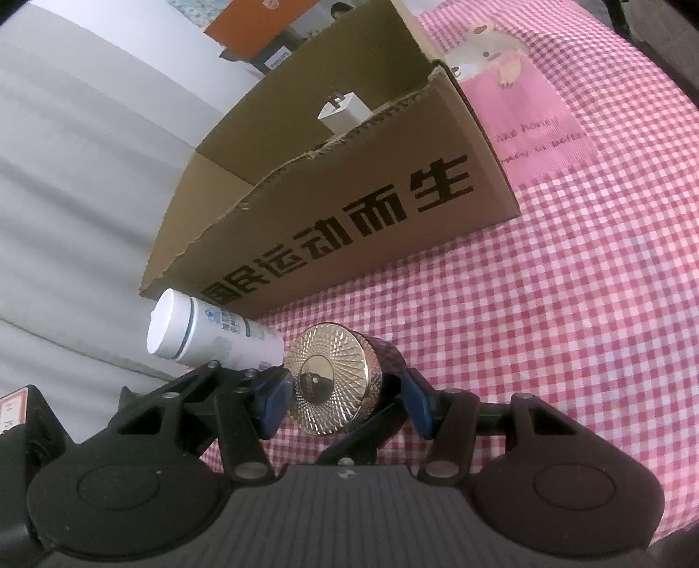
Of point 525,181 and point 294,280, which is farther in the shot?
point 294,280

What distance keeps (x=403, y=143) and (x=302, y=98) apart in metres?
0.24

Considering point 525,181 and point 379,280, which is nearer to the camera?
point 525,181

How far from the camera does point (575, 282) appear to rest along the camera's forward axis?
0.14m

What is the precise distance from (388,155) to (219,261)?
134 millimetres

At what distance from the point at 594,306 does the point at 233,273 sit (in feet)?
0.73

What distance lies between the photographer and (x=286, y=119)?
320mm

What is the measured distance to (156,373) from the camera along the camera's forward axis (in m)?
0.98

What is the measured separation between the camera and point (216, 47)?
47.03 inches

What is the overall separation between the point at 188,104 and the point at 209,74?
0.21m

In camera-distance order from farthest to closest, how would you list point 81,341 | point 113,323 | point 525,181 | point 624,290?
point 113,323 > point 81,341 > point 525,181 > point 624,290

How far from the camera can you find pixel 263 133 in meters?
0.34

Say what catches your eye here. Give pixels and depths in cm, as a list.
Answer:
- checked cloth [567, 306]: 13.5 cm

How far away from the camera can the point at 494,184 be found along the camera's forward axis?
0.481ft

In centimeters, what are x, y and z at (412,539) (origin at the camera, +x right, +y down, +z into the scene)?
(1.0, 3.7, 4.0)

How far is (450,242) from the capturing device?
0.20 meters

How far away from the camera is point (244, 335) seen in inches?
9.25

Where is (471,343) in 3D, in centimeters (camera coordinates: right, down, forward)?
(6.5, 2.4, 16.5)
